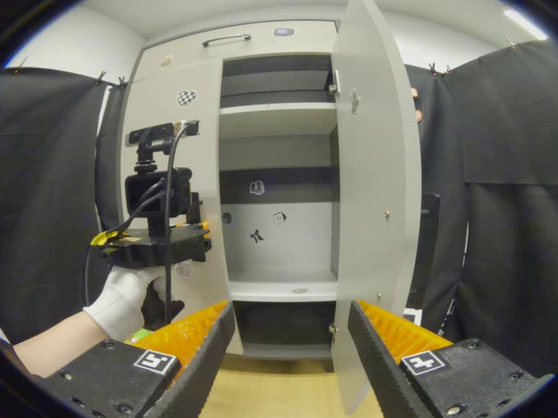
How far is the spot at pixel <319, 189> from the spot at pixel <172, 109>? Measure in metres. Best guess: 0.512 metres.
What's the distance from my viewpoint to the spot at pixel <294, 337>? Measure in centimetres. It's 62.2 centimetres away.
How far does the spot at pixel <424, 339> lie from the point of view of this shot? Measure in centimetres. Looks like 7.6 centimetres.
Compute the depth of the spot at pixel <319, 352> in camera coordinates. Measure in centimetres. Approximately 54.9 centimetres.
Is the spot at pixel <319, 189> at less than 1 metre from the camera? yes
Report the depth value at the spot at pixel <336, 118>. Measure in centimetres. Its depth is about 45.9 centimetres.
